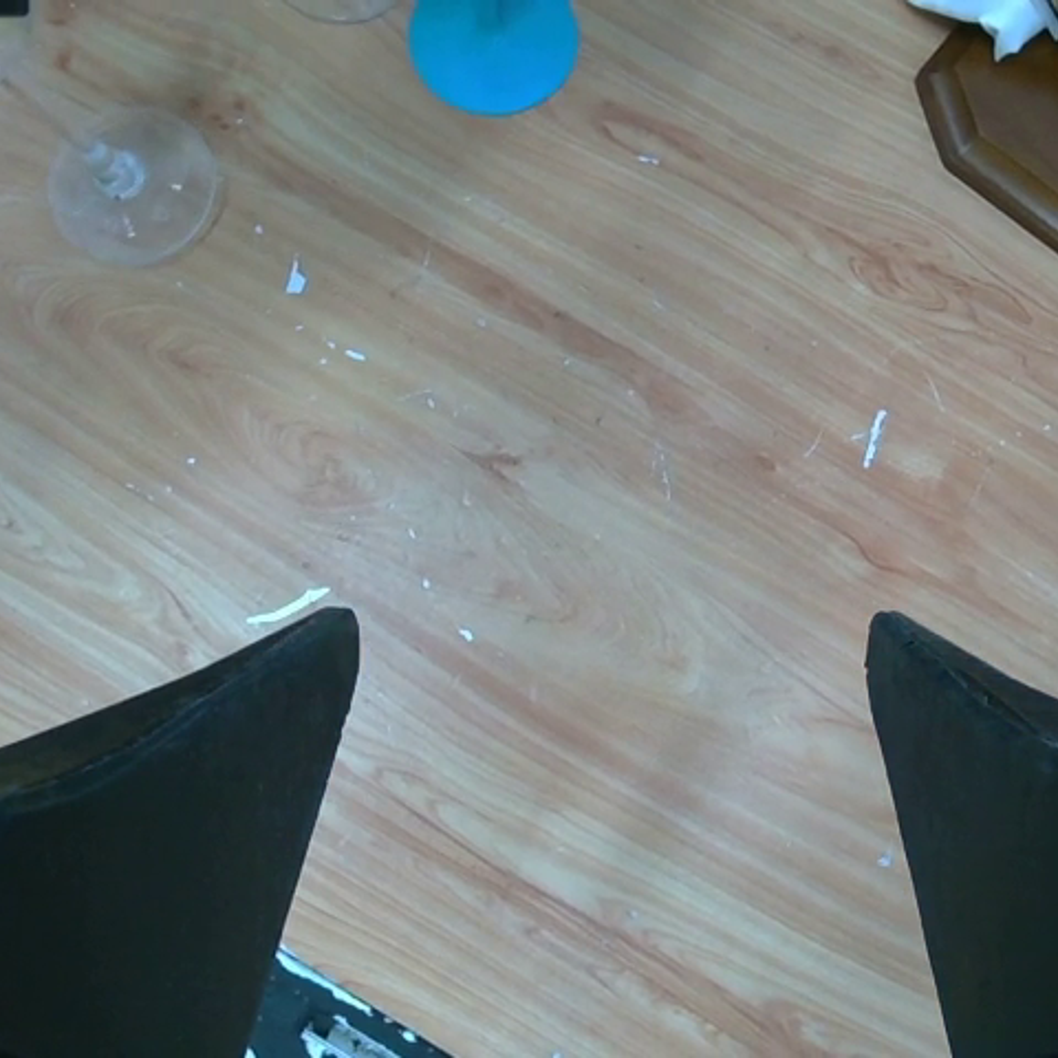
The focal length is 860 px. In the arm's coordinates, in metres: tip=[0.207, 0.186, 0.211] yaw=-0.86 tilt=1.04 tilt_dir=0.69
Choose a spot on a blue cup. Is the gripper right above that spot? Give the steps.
Blue cup: at (492, 56)
Going straight down, the gripper lands at: (607, 657)
Gap right in the picture ≈ -0.053 m
Gap up in the picture ≈ 0.260 m
Picture right, in the arm's axes = (cos(yaw), sin(yaw)) = (cos(-0.86), sin(-0.86)) = (0.652, -0.758)
Picture up, in the arm's axes = (-sin(yaw), cos(yaw)) = (0.758, 0.652)
Move = gap right * picture right + gap up * picture up = -0.053 * (0.652, -0.758) + 0.260 * (0.758, 0.652) = (0.163, 0.210) m
New position = tip + move = (0.207, 0.186) + (0.163, 0.210) = (0.370, 0.396) m
Length of the move = sqrt(0.163^2 + 0.210^2) = 0.266 m
Lined up (within 0.02 m)? 0.266 >= 0.02, so no
